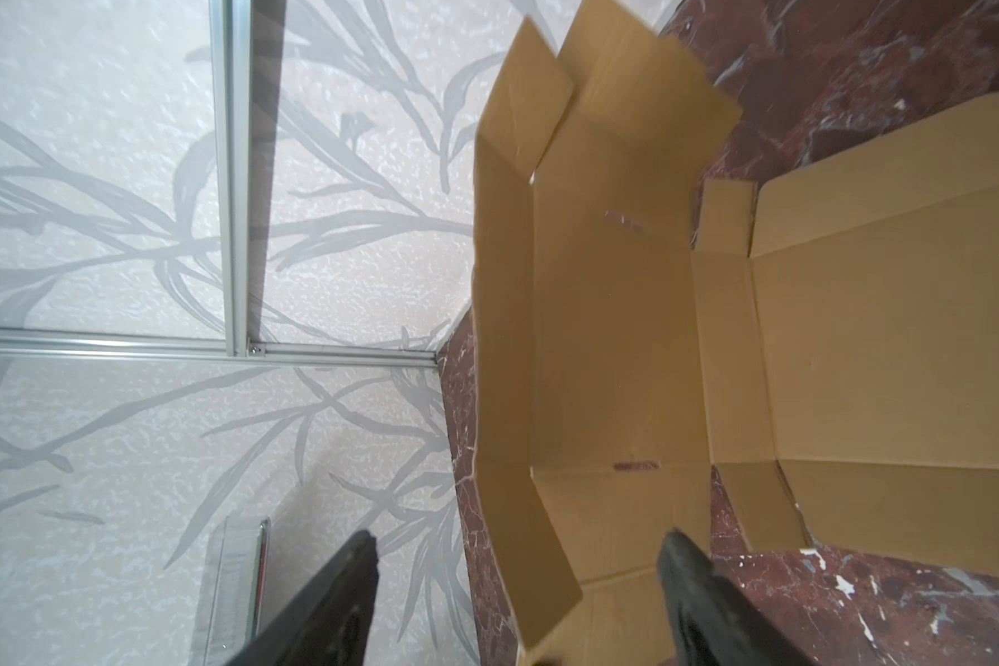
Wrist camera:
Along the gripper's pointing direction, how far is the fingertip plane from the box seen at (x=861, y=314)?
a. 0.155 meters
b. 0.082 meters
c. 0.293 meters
a
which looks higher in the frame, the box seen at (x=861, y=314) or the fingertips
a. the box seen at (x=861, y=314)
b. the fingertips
a
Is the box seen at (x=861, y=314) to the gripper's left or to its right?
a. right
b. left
a
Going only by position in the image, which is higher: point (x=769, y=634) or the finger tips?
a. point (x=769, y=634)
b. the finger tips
b
